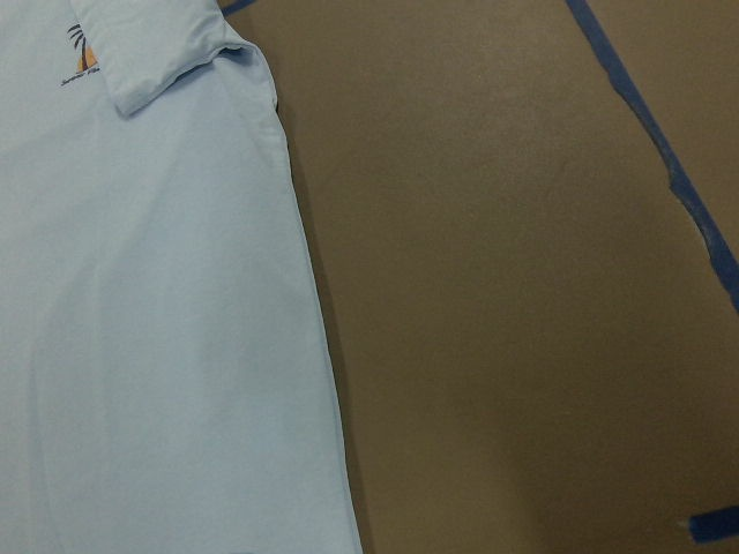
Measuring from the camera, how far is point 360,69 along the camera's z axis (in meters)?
0.342

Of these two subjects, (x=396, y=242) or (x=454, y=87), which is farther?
(x=454, y=87)

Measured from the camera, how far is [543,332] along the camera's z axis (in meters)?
0.256

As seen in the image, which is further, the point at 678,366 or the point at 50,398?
the point at 50,398

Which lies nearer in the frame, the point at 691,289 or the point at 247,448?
the point at 691,289

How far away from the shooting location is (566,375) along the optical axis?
0.247m

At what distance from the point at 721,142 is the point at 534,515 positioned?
198mm

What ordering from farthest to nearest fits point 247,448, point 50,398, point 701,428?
point 50,398 → point 247,448 → point 701,428

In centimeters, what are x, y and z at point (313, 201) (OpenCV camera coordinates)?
(-3.5, -4.5, 32.2)

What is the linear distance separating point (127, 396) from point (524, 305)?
0.233 meters

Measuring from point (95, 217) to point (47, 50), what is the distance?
0.193m

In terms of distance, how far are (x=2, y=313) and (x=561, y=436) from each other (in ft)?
1.209

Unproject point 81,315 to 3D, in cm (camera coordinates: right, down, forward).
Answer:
(-18.8, 2.6, 34.7)

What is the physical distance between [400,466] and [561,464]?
0.074 metres

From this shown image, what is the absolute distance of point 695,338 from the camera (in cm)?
23.5

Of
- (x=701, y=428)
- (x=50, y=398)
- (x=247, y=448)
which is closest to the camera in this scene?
(x=701, y=428)

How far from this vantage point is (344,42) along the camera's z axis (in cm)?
35.4

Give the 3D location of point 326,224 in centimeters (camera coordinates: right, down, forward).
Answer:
(-2.6, -3.0, 31.4)

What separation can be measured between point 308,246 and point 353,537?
156mm

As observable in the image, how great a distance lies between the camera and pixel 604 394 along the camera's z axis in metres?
0.240

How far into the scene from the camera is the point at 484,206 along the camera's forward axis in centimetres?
28.6

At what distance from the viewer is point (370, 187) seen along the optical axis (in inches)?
12.31

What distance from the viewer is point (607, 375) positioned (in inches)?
9.51
